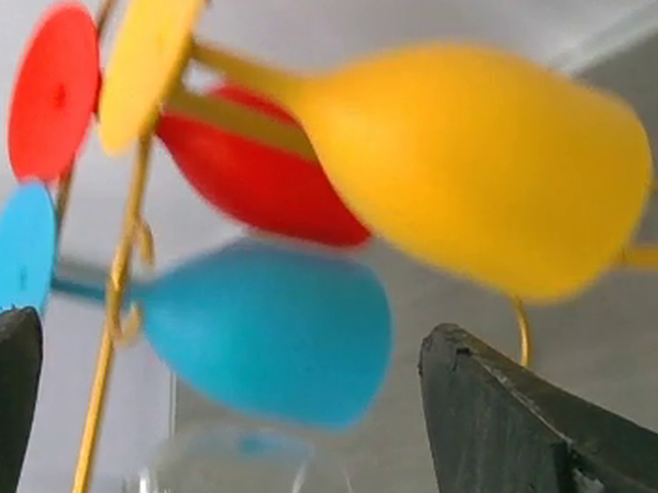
Input: Give me the depth of the surface at (156, 385).
A) 86.8 centimetres
B) 185.9 centimetres
Output: A)
Input: Work out how far the surface at (455, 17) is from the camera's viewpoint.
A) 52.6 centimetres
B) 101.6 centimetres
Output: A)
Input: Between the surface at (531, 464) and the surface at (251, 225), which is at greater depth?
A) the surface at (531, 464)
B) the surface at (251, 225)
Output: B)
Input: Please determine how far apart the surface at (531, 464) and the surface at (156, 385) are.
A) 81.1 centimetres
B) 37.4 centimetres
Output: A)
